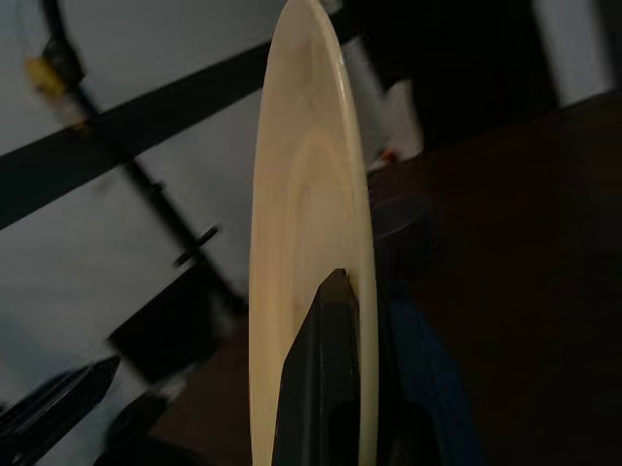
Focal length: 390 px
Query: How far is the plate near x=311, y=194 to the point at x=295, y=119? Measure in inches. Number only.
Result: 1.3
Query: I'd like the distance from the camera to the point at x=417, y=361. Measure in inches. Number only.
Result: 2.8
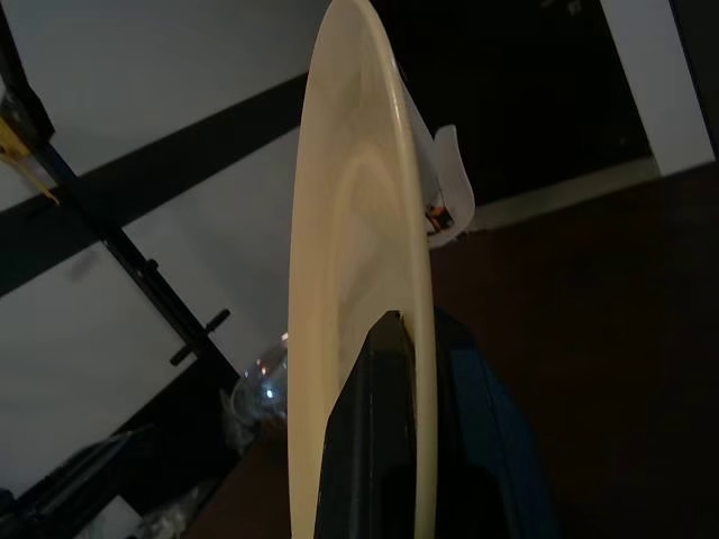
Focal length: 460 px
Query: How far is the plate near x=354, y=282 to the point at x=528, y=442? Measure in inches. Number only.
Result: 4.4
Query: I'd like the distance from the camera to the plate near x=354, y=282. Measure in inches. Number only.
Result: 7.0
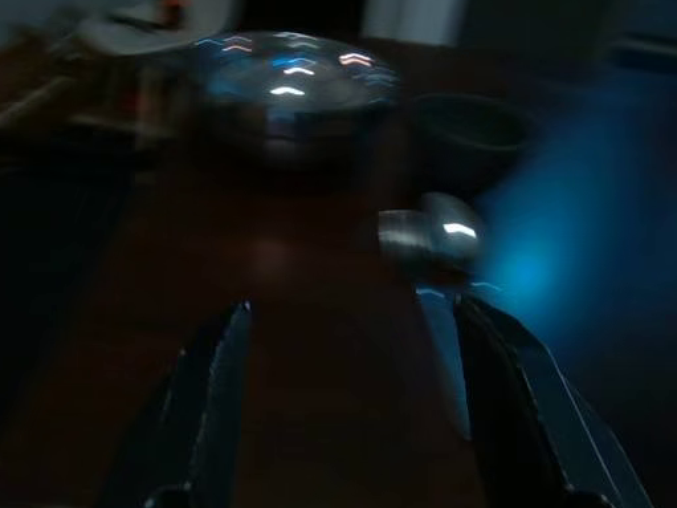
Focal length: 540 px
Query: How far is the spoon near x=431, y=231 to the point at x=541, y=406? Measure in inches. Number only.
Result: 11.5
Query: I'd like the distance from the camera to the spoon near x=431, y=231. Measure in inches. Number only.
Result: 14.3
